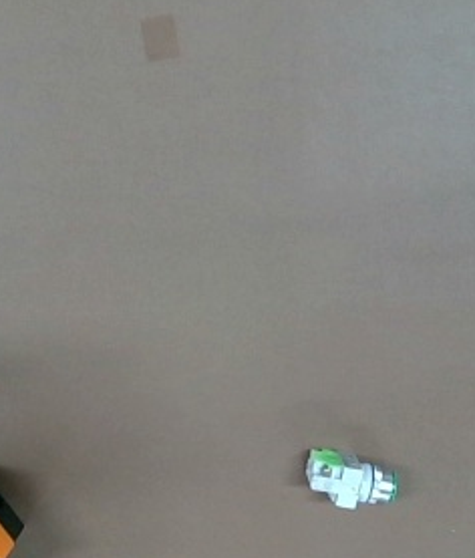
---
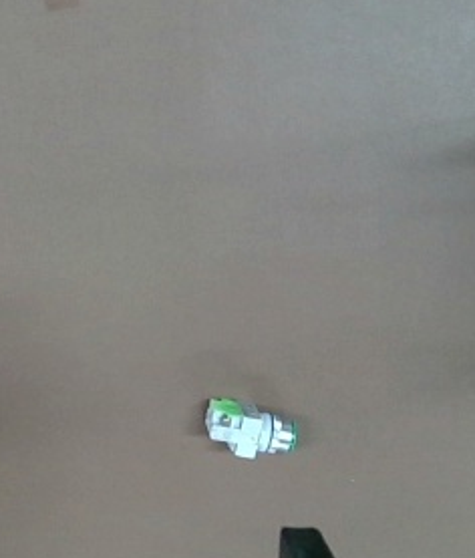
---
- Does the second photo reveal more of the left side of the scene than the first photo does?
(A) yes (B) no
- (B) no
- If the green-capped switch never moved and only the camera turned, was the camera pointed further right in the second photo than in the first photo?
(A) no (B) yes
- (B) yes
